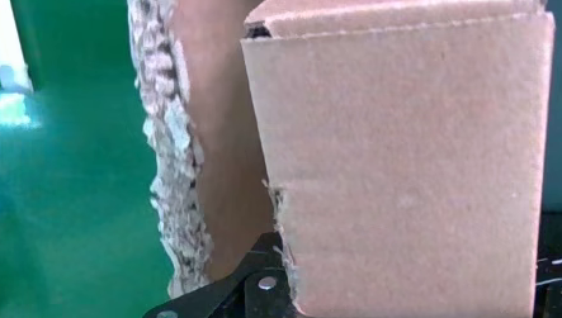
Operator: camera distance: point (104, 41) less than the spot near (166, 139)? (Y/N)
Robot: N
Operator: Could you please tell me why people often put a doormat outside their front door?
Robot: People use a doormat to wipe dirt and moisture off their shoes before going inside.
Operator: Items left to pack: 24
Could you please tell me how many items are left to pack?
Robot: 24 items
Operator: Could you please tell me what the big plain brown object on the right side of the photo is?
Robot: A cardboard box
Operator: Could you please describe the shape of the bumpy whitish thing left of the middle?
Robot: It is a long, narrow strip with uneven edges.
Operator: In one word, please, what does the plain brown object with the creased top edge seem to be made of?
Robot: Cardboard
